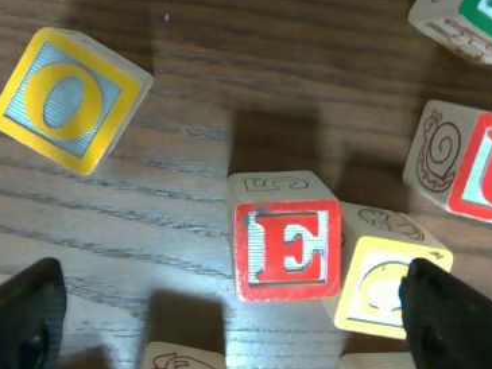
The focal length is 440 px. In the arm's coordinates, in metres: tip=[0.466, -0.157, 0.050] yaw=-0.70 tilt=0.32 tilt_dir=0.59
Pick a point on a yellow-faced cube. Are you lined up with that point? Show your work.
Yellow-faced cube: pixel (386, 239)
Going straight down, the gripper lands at: (212, 205)
Gap right in the picture ≈ 0.048 m
Gap up in the picture ≈ -0.001 m
Picture right, in the arm's axes = (cos(yaw), sin(yaw)) = (cos(-0.70), sin(-0.70)) = (0.765, -0.644)
Picture up, in the arm's axes = (-sin(yaw), cos(yaw)) = (0.644, 0.765)
Move = gap right × picture right + gap up × picture up = 0.048 × (0.765, -0.644) + (-0.001) × (0.644, 0.765) = (0.036, -0.032) m
Goal = tip + move = (0.466, -0.157) + (0.036, -0.032) = (0.502, -0.189) m
Distance to move = √(0.036² + (-0.032)²) = 0.048 m
Lined up (within 0.02 m)? 0.048 ≥ 0.02, so no
